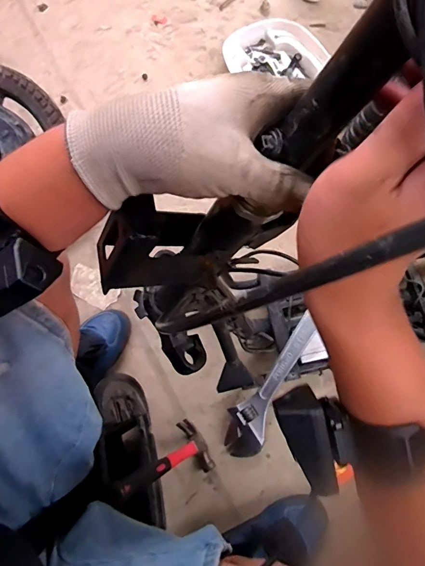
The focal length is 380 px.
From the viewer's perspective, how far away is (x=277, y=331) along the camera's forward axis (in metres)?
0.782

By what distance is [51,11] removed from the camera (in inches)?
48.43

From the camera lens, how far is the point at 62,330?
16.33 inches

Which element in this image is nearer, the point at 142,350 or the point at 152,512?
the point at 152,512

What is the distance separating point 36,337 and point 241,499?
61.1 cm

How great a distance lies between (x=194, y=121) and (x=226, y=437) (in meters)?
0.708

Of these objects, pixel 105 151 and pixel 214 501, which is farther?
pixel 214 501

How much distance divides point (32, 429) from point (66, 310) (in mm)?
135

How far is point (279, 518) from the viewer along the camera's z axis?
701 millimetres

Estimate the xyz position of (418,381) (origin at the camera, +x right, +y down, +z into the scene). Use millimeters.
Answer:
(115, 55, 212)

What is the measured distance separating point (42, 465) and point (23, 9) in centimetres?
139.2

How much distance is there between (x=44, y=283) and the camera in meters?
0.234

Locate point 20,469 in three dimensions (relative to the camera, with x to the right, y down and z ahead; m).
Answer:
(-0.212, 0.207, 0.423)

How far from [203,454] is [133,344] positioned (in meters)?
0.272

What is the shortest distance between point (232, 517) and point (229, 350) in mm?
458

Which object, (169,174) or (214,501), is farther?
(214,501)

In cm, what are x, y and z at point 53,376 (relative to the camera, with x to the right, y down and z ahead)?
(-16.9, 9.9, 40.4)

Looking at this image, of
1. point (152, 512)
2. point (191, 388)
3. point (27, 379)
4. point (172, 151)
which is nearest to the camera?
point (172, 151)

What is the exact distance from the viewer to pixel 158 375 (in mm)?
822

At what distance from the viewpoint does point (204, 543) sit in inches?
15.61

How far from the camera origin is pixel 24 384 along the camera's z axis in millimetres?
395

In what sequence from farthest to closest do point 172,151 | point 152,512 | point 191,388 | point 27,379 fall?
1. point 191,388
2. point 152,512
3. point 27,379
4. point 172,151

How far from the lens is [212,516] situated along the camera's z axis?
773mm
